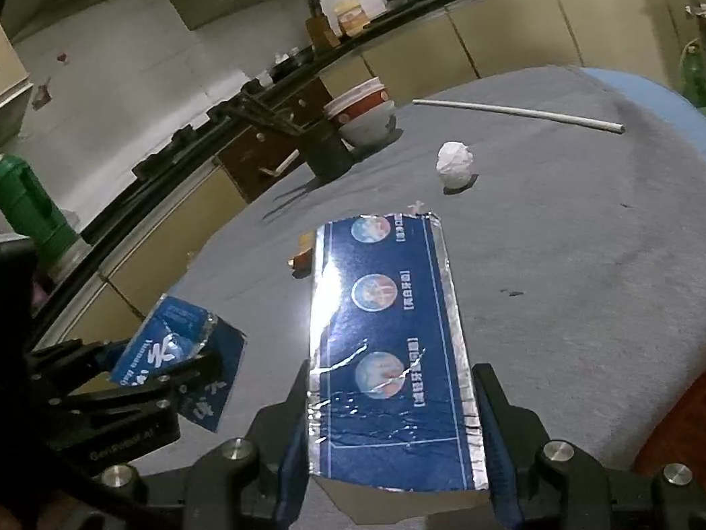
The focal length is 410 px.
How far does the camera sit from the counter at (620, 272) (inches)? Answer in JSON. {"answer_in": 10.1}
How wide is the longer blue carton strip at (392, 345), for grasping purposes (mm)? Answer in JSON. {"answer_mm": 43}
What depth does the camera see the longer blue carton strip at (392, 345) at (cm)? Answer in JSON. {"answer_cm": 11.2}
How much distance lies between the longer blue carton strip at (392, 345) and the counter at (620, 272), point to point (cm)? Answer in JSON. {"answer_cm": 21.5}
